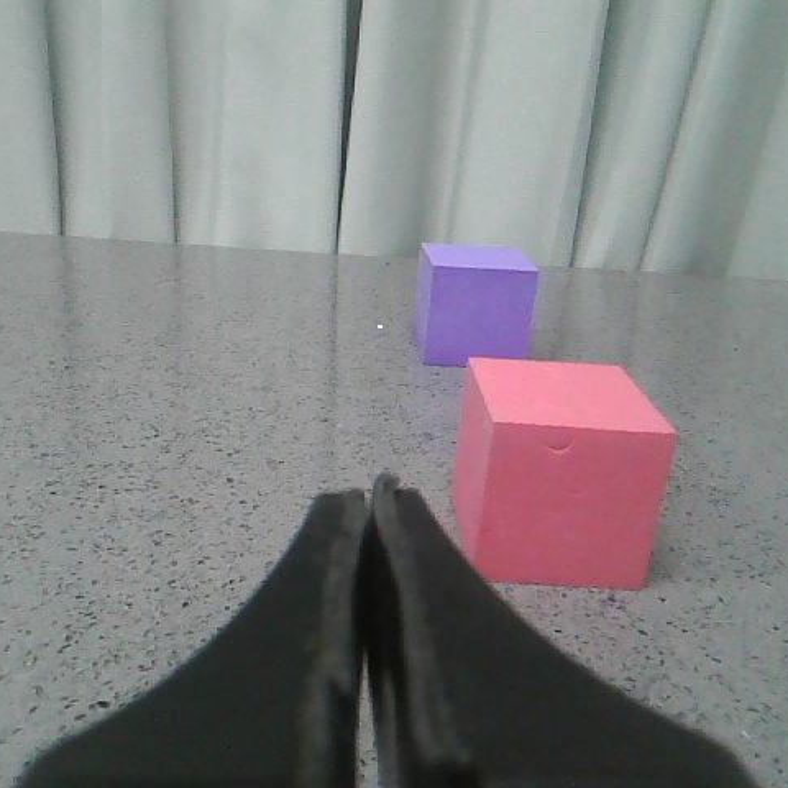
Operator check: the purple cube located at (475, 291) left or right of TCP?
Right, as far as I can tell.

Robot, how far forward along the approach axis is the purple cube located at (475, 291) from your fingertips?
345 millimeters more.

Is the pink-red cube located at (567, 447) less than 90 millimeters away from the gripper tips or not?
no

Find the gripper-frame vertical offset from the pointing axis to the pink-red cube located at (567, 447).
The gripper should go 47 millimeters down.

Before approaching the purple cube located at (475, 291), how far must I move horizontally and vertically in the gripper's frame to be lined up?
The gripper should go 67 millimeters right and 52 millimeters down.

